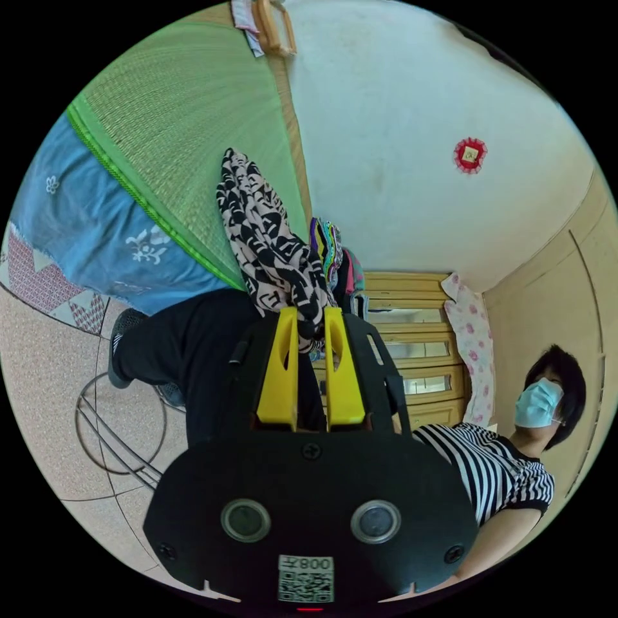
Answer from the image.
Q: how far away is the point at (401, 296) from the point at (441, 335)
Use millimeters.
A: approx. 747 millimeters
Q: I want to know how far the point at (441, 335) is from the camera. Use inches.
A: approx. 76.5 inches
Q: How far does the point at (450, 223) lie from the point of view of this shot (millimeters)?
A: approx. 1361 millimeters
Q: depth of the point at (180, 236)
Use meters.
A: approx. 0.207 meters
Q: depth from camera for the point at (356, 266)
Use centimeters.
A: approx. 193.0 centimeters
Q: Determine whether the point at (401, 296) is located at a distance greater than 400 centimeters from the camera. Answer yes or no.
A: no
